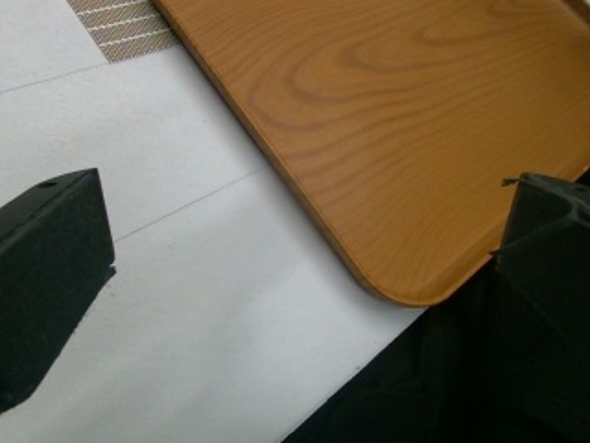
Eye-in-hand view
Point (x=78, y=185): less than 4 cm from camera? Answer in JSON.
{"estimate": false}

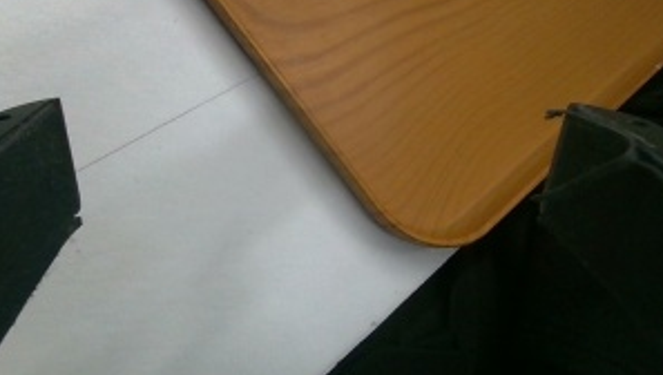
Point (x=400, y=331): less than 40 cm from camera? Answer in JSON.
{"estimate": true}

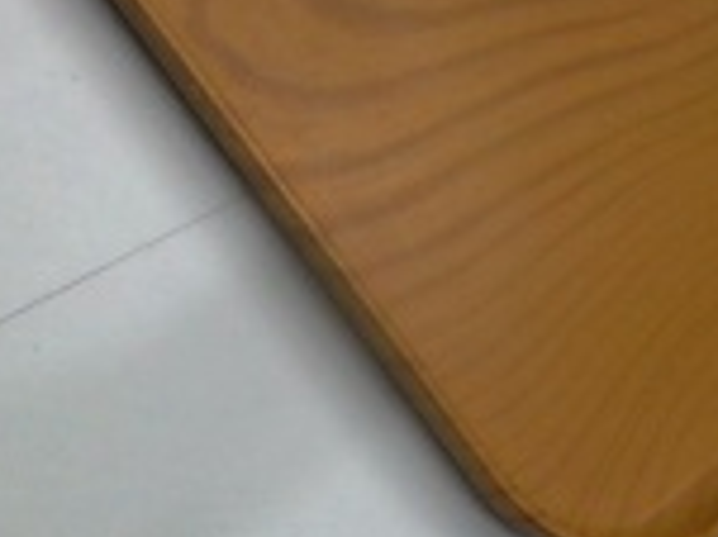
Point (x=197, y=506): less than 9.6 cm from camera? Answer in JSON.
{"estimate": false}

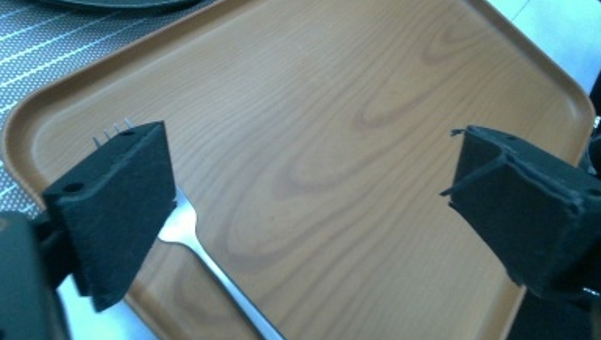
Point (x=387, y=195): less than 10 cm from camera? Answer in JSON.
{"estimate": false}

